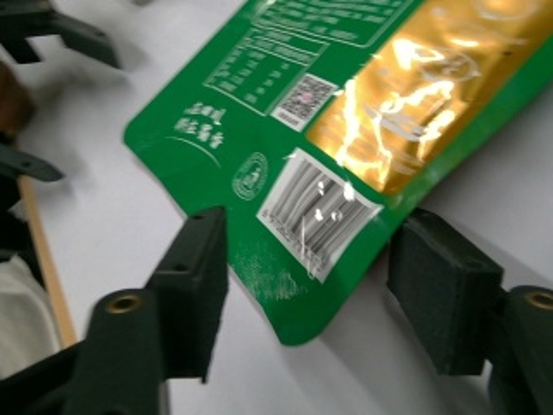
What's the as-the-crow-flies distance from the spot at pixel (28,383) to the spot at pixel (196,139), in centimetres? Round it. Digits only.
13

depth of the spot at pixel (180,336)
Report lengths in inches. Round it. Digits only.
3

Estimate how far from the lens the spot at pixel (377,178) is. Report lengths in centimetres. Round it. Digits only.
12

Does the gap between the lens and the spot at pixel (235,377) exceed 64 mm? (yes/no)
Yes

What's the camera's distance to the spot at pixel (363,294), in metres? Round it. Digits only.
0.12

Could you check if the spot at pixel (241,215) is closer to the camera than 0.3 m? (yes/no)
Yes

